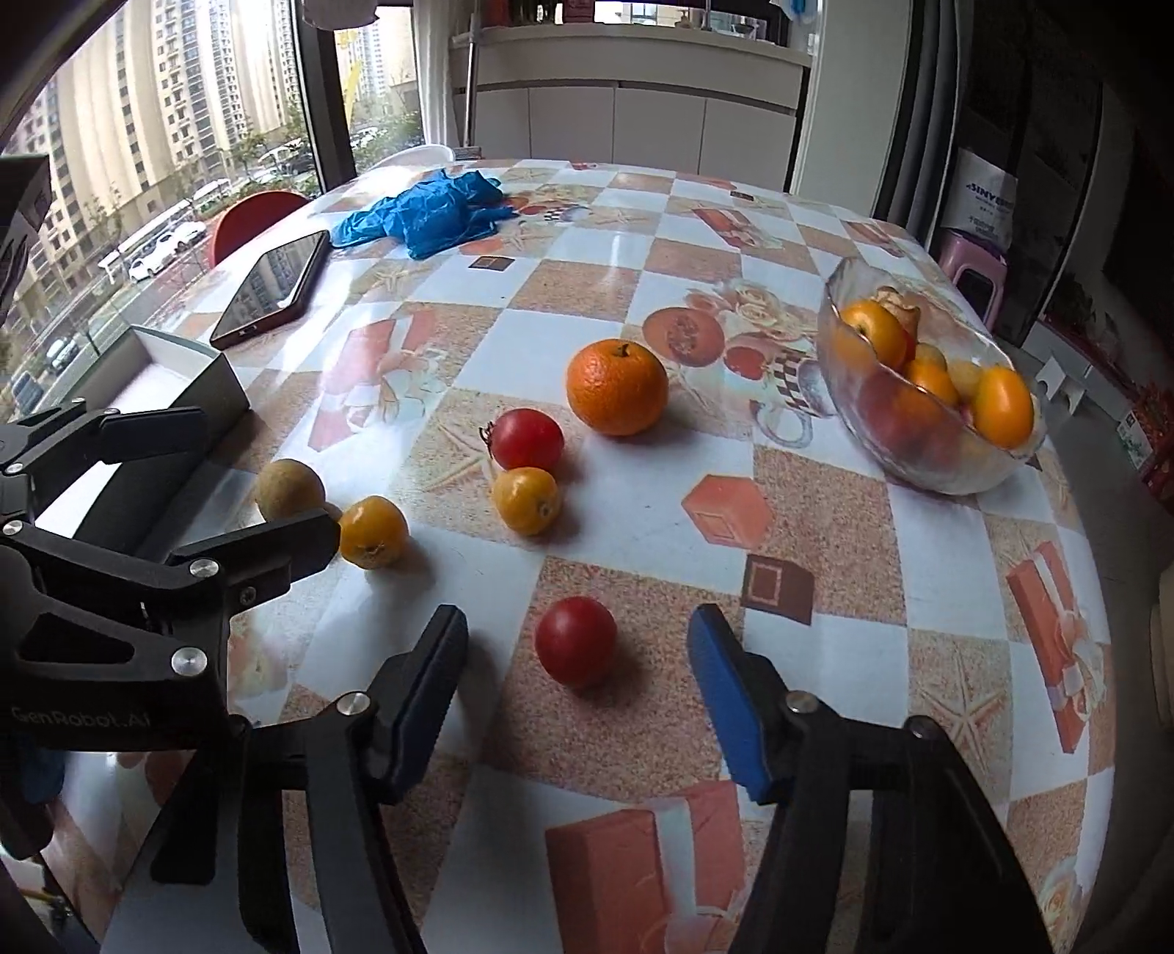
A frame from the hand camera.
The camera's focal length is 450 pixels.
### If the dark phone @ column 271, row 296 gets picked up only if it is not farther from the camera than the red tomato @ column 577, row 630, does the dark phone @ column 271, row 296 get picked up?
no

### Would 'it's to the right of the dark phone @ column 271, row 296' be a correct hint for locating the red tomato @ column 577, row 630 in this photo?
yes

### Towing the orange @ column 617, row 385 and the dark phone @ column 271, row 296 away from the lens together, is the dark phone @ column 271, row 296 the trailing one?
no

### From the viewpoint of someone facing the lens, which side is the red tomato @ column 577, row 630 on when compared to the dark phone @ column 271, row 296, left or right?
left

